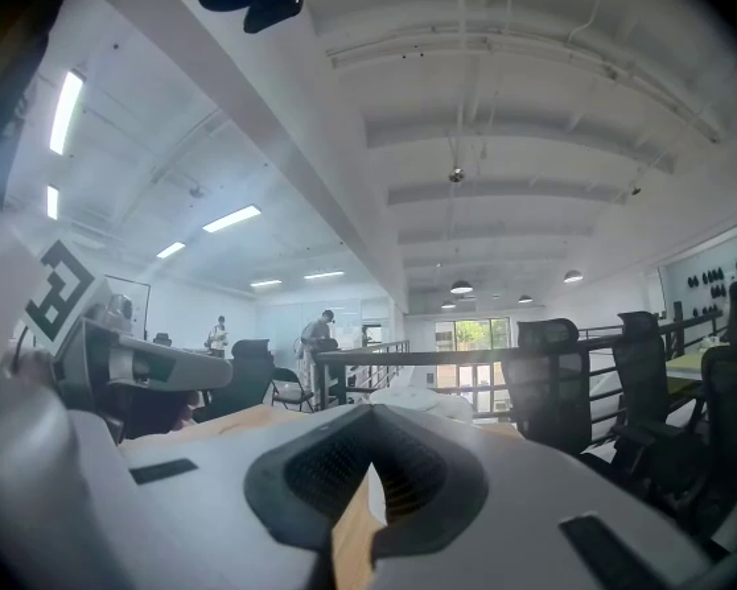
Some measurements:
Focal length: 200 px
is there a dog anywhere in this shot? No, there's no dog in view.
How much more distant from the viewpoint is the surface at (229, 246) than the surface at (324, 128)? ~3.46 m
Is the surface at (246, 186) in excess of 5 m from the lens? Return a boolean. false
Is it the case that the spot @ (411, 400) lies farther from the camera than the surface at (333, 272)? Return a boolean. false
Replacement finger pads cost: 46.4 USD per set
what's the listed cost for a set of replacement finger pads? A set of replacement finger pads costs 46.4 USD.
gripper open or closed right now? The gripper looks open, with a gap between its two dark fingers.
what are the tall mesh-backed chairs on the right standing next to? a dark metal railing
